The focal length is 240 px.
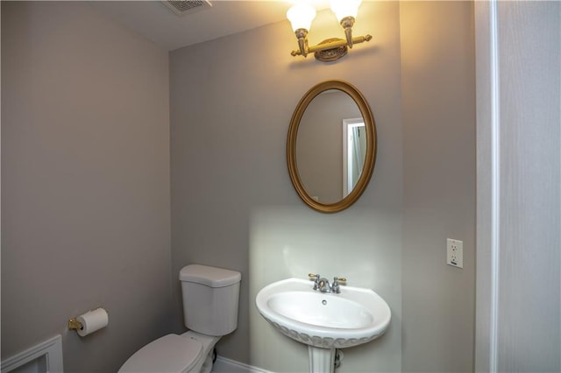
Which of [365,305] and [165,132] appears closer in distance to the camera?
[365,305]

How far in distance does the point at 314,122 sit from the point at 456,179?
2.65 feet

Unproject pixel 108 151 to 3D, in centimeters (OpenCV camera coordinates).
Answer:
(-109, -22, 150)

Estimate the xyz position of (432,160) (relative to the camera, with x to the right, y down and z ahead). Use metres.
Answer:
(0.69, -0.12, 1.09)

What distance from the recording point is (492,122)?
0.63 m

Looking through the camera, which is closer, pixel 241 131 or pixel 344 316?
pixel 344 316

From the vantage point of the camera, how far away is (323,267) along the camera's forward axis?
1457mm

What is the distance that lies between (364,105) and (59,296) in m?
1.95

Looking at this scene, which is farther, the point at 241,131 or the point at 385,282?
the point at 241,131

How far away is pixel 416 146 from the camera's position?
1183 millimetres

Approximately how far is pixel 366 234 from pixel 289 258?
51cm

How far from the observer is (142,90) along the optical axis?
67.4 inches

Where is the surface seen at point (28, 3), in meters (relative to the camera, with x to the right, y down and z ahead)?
(-1.22, -0.89, 1.16)

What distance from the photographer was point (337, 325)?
1.30m

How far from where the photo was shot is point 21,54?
1.13m

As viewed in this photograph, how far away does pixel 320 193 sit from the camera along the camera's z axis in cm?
146

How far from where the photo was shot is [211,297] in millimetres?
1580

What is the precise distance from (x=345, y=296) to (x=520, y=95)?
1.13m

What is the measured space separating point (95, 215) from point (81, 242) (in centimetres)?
16

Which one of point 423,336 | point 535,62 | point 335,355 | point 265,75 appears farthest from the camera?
point 265,75

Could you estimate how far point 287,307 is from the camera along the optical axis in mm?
1367

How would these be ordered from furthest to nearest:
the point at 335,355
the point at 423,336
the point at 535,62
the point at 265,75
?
the point at 265,75 > the point at 335,355 > the point at 423,336 > the point at 535,62

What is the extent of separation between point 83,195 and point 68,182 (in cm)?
10
